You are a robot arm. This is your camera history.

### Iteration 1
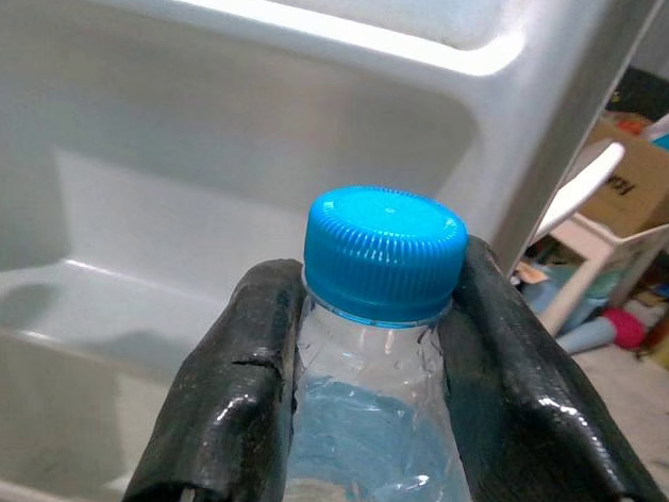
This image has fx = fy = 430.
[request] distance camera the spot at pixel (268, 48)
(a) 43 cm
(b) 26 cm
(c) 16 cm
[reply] c
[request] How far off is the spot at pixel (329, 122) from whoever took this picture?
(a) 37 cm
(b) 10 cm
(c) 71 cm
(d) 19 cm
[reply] d
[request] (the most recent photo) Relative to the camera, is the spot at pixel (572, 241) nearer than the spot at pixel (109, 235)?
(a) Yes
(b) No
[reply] b
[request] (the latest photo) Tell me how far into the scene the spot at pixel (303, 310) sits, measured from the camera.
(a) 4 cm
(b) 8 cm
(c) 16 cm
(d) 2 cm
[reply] b

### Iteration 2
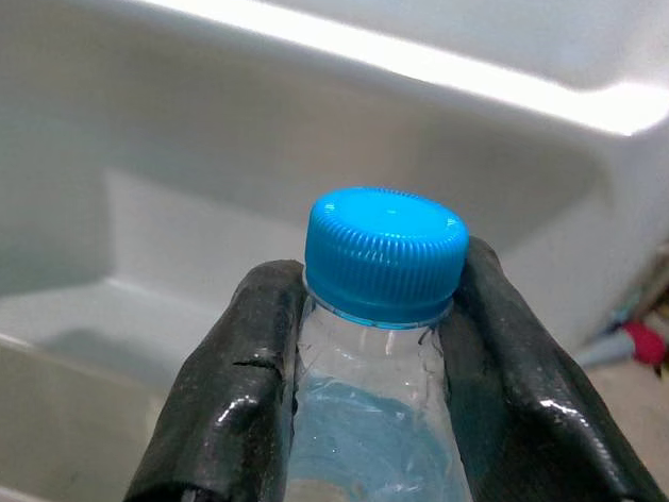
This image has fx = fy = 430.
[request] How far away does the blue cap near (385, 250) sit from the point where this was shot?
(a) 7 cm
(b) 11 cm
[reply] a
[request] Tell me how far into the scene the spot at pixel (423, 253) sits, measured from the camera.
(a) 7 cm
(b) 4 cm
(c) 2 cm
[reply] a
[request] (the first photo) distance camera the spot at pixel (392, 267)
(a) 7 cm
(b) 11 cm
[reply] a

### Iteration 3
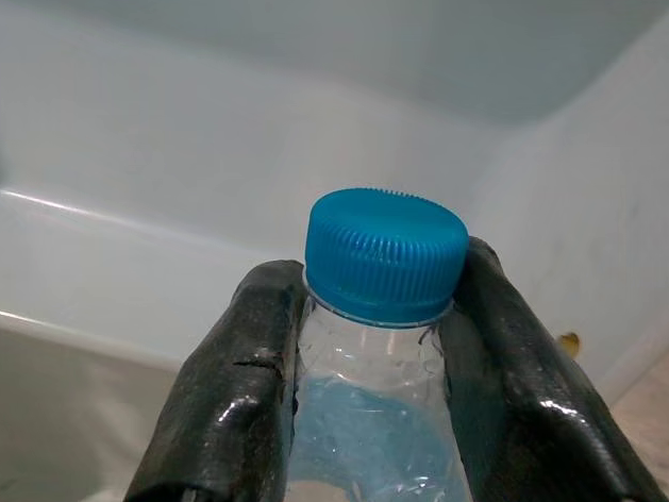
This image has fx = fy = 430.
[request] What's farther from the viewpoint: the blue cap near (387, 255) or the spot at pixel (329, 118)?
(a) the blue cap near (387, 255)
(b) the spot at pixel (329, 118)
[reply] b
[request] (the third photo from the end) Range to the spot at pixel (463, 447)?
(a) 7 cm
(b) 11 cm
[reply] a
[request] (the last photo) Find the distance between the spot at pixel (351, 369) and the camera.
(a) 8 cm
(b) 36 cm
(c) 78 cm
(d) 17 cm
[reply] a
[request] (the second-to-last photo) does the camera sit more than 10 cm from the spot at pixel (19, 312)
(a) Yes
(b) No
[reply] a
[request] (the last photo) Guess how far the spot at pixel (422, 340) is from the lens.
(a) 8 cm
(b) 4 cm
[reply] a
